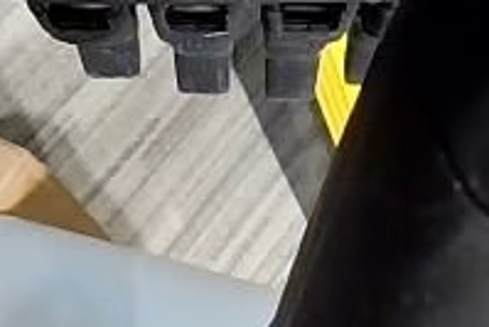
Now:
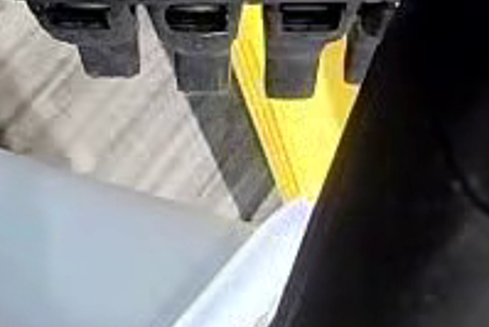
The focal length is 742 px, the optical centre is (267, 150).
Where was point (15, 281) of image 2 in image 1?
out of view
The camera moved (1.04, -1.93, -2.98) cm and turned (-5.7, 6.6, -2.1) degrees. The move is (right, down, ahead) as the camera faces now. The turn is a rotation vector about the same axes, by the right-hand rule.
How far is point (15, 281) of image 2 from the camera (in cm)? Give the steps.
In image 1: out of view, so can't triangulate
Depth ~ 39.3 cm
